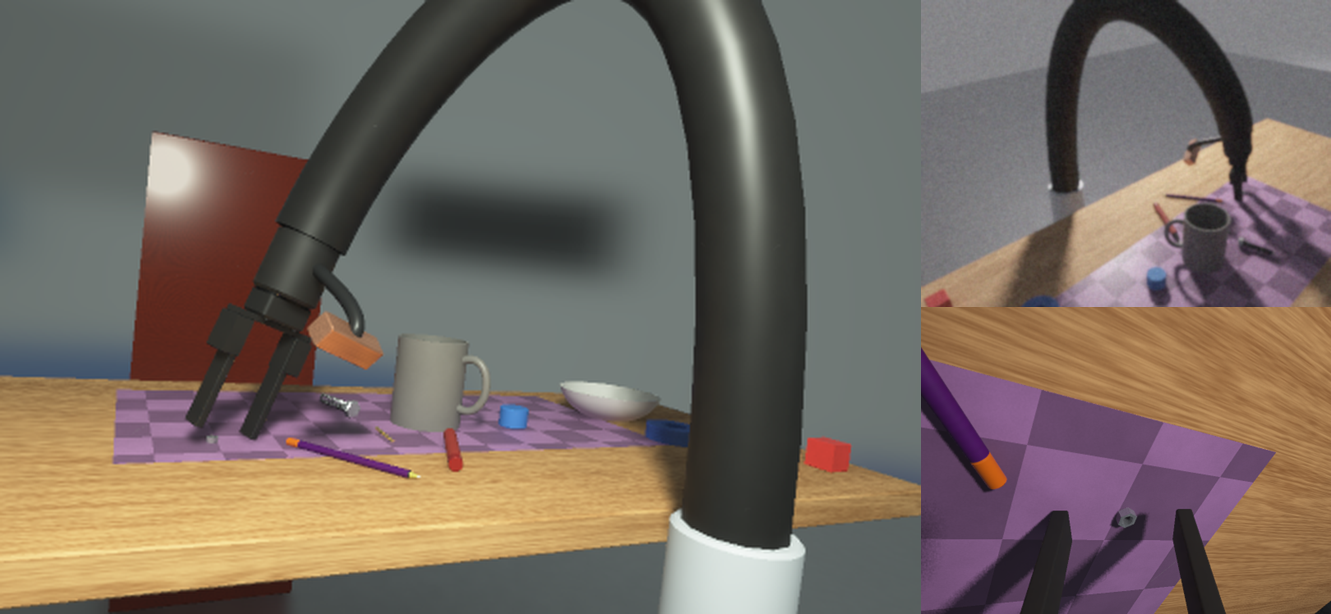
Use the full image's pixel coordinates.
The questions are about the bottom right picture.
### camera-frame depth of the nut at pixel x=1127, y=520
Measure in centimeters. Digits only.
15.8

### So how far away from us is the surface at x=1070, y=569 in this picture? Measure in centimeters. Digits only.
17.1

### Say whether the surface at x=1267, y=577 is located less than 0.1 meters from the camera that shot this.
No.

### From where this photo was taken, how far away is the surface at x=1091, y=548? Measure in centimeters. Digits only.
16.6

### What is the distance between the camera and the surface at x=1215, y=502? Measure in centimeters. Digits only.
18.1

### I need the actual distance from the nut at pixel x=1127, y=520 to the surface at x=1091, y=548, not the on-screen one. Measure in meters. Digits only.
0.029

